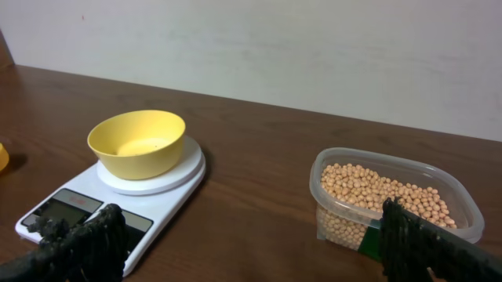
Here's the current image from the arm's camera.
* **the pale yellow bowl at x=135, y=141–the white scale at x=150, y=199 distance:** 105 millimeters.
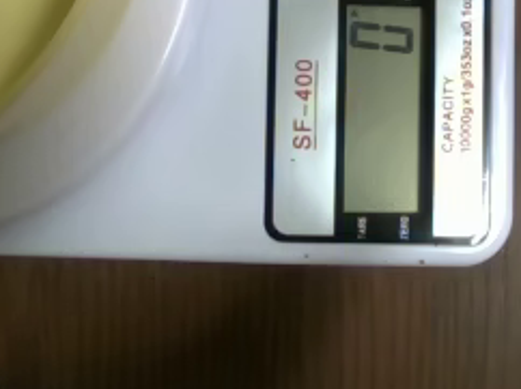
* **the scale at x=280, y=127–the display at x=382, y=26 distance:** 36 millimeters.
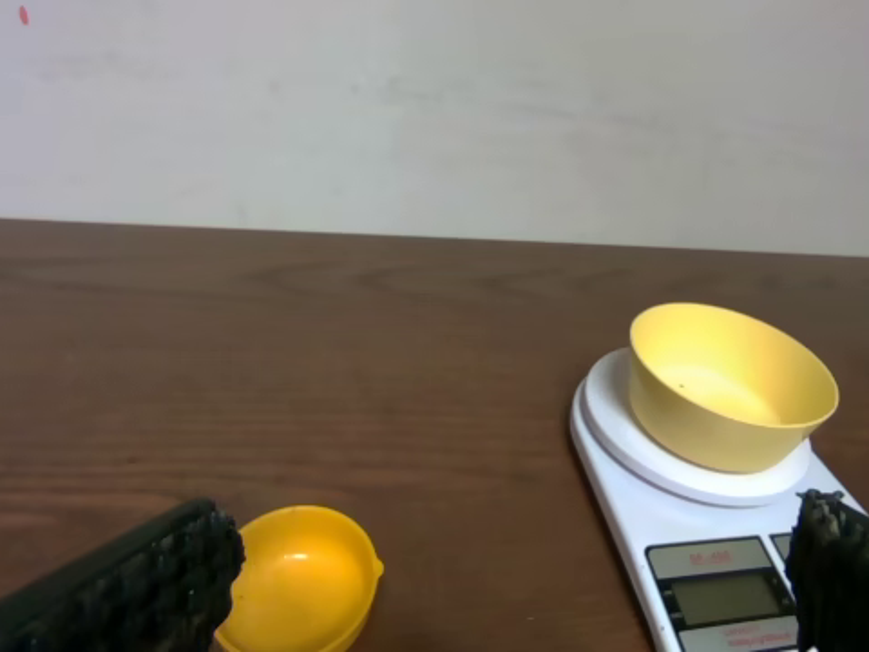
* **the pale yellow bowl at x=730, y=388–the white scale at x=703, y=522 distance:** 105 millimeters.
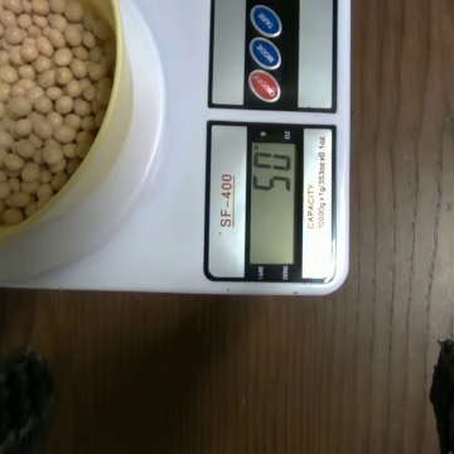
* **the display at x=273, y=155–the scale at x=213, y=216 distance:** 36 millimeters.
